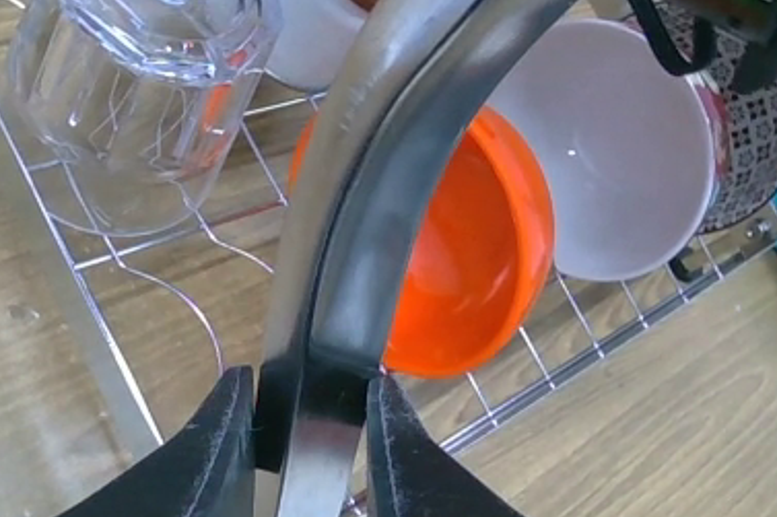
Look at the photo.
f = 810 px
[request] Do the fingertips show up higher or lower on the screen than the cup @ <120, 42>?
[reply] lower
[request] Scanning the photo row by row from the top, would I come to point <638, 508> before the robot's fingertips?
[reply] no
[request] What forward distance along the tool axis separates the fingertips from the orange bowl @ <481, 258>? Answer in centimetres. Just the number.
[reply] 11.5
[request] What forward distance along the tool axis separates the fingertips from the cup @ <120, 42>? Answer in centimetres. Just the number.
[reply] 11.6
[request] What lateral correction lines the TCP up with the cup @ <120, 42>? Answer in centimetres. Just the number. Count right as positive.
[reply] -5.8
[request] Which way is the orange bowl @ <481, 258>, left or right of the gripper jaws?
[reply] right
